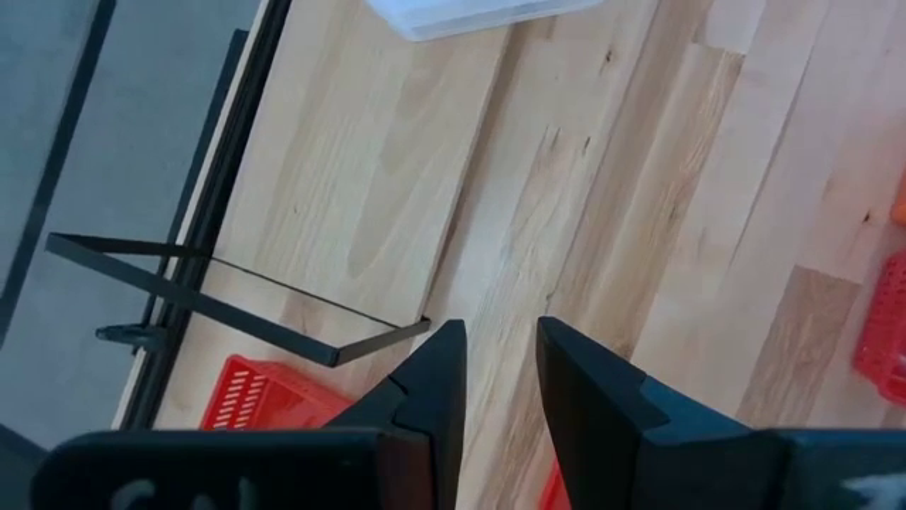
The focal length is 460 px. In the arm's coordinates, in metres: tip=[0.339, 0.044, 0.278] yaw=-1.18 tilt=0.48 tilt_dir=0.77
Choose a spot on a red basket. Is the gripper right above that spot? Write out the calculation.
Red basket: at (262, 397)
Where the gripper would land: (535, 314)
Offset right in the image ≈ -0.251 m
Offset up in the image ≈ -0.077 m
Image right, in the arm's axes = (cos(yaw), sin(yaw)) = (cos(-1.18), sin(-1.18)) = (0.381, -0.925)
Image up, in the arm's axes = (-sin(yaw), cos(yaw)) = (0.925, 0.381)
Move = offset right × image right + offset up × image up = -0.251 × (0.381, -0.925) + (-0.077) × (0.925, 0.381) = (-0.167, 0.203) m
Target = tip + move = (0.339, 0.044) + (-0.167, 0.203) = (0.172, 0.247) m
Length of the move = √((-0.167)² + 0.203²) = 0.263 m
Lined up (within 0.02 m)? 0.263 ≥ 0.02, so no
